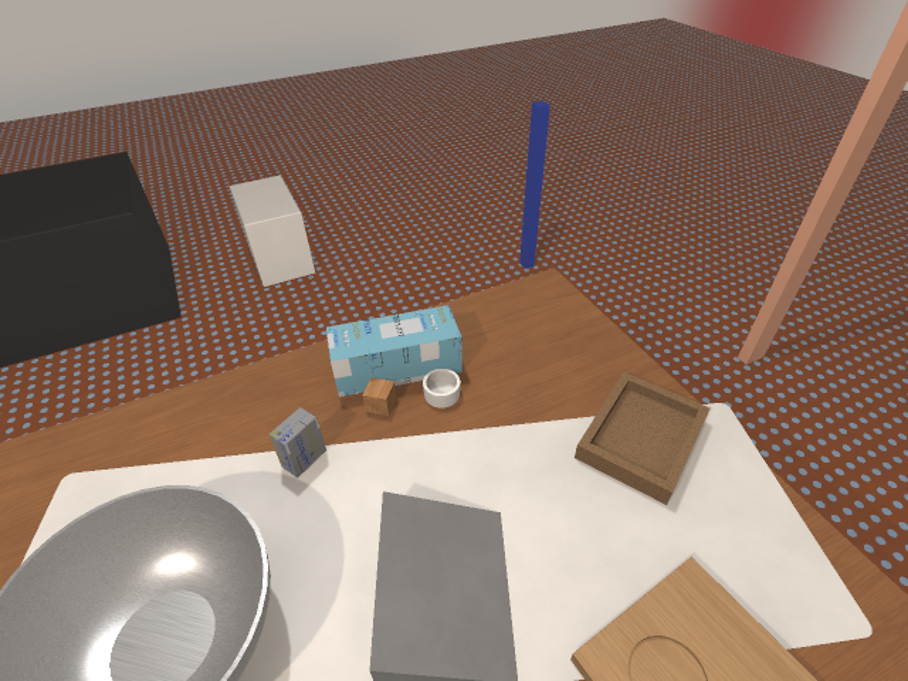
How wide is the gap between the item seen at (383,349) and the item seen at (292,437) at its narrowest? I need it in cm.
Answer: 5.7 cm
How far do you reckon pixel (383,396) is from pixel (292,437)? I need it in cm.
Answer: 9.9 cm
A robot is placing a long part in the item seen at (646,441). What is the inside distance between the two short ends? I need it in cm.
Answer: 9.2 cm
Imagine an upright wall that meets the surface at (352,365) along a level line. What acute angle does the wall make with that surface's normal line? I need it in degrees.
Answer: 89°
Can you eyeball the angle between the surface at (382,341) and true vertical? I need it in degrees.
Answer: 90°
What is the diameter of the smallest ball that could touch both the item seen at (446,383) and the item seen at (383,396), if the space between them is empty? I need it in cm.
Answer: 2.8 cm
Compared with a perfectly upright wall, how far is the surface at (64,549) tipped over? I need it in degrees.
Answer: 13°
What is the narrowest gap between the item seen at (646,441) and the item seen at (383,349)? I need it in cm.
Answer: 14.6 cm
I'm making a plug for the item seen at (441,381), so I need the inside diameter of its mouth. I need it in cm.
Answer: 3.1 cm
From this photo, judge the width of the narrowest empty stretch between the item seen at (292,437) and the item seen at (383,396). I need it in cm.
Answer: 5.6 cm
